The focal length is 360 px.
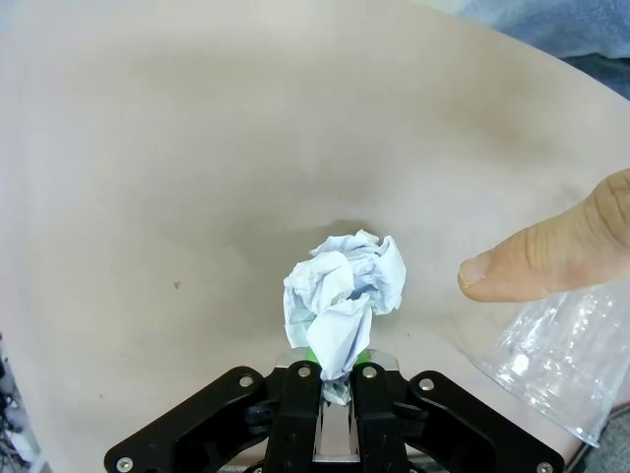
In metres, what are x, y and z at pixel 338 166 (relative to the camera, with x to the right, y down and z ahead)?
(0.009, -0.032, 0.152)

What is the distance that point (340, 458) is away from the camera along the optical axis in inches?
3.00

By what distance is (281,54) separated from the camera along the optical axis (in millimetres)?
138

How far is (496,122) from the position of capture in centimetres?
15.3

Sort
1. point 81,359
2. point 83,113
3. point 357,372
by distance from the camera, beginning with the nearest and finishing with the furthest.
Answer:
point 357,372
point 83,113
point 81,359

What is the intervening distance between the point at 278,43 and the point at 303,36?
11 millimetres

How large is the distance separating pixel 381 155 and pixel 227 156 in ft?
0.219

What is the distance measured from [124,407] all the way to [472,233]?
8.60 inches

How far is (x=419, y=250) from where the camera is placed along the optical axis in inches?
6.52

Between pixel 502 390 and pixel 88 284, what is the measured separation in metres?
0.252

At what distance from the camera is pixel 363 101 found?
146 mm

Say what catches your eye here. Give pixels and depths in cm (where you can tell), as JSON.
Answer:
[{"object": "clear plastic bottle", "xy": [563, 364]}, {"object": "crumpled white paper wad", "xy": [345, 297], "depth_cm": 13.5}]

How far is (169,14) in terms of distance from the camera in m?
0.128

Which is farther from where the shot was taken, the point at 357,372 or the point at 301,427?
the point at 357,372

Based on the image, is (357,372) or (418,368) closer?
(357,372)

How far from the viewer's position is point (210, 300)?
0.535ft

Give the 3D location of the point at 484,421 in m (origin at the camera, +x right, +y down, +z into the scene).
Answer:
(0.045, 0.049, 0.082)

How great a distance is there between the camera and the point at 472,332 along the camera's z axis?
18.1 cm
